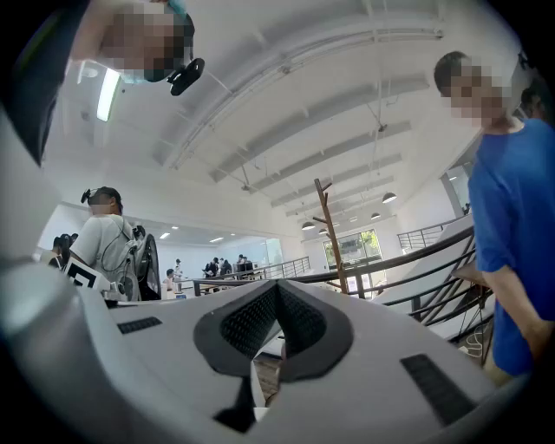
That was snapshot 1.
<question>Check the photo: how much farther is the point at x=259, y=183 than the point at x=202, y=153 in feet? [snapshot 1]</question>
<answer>5.6 feet</answer>
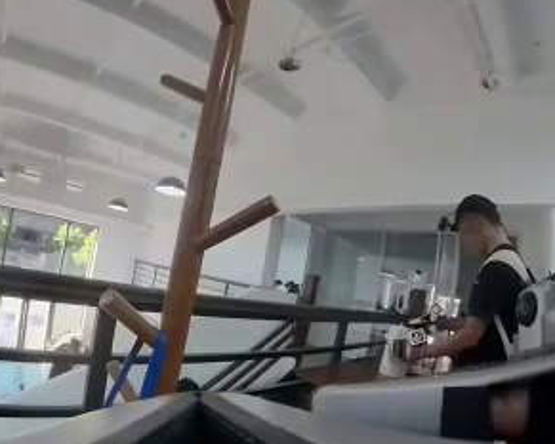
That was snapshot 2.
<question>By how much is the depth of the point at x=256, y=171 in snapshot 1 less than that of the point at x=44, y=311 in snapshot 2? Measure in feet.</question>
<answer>4.5 feet</answer>
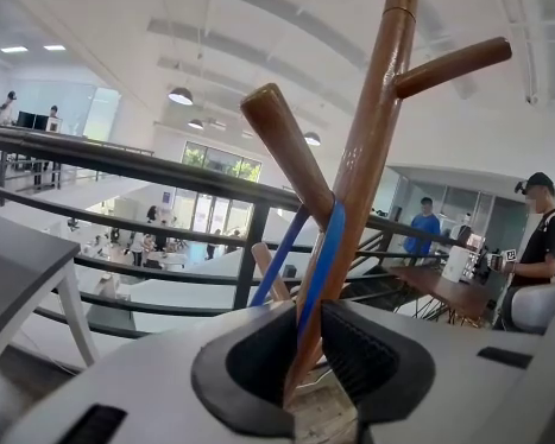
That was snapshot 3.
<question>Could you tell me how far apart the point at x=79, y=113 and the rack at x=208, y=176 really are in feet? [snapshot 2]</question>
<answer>16.7 feet</answer>
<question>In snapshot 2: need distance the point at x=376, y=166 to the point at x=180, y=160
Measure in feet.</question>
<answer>11.4 feet</answer>
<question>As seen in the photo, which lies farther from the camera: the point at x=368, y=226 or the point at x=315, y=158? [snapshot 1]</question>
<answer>the point at x=368, y=226</answer>
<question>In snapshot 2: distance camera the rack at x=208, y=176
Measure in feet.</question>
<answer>1.0 feet</answer>
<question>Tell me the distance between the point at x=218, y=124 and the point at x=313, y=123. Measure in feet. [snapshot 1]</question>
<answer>5.4 feet</answer>
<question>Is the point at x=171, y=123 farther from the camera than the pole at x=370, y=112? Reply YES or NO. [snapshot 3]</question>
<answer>YES</answer>
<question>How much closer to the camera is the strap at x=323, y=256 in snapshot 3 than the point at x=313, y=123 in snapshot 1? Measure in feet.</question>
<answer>6.3 feet</answer>
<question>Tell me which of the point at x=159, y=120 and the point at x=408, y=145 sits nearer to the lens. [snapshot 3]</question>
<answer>the point at x=408, y=145</answer>
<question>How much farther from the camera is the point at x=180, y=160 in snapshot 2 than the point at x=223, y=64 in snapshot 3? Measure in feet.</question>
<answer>6.8 feet</answer>
